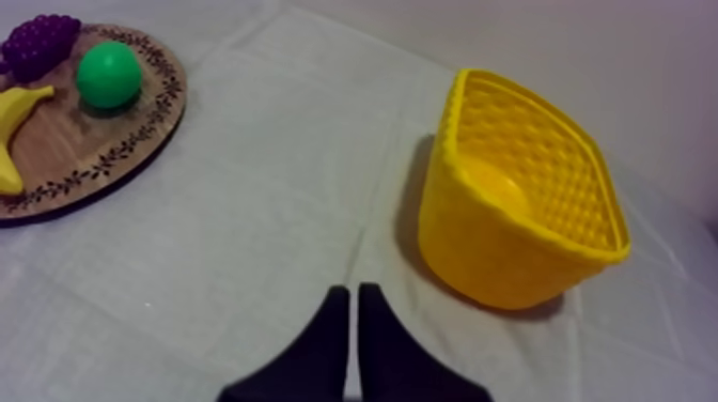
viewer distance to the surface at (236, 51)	0.47 m
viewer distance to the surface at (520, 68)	0.59 m
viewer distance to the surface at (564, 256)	0.25 m
